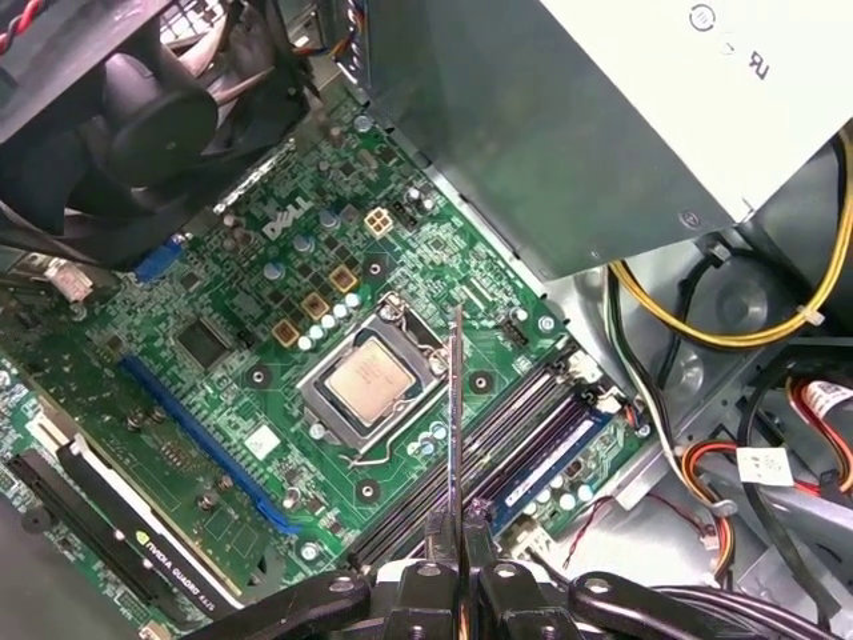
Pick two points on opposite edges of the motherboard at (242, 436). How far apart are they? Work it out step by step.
Real size: about 24.6 cm
Opposite edges: (65, 545), (512, 270)
Apparent size = sqrt((512 - 65)^2 + (545 - 270)^2) = 525 px
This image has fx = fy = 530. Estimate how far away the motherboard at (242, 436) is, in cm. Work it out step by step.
Distance from the camera = focal length * real size / apparent size = 530 * 24.6 / 525 = 24.8 cm
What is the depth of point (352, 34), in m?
0.207
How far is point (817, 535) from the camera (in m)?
0.195
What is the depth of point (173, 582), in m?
0.177
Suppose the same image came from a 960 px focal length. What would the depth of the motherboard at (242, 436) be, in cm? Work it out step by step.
Distance from the camera = focal length * real size / apparent size = 960 * 24.6 / 525 = 45.0 cm
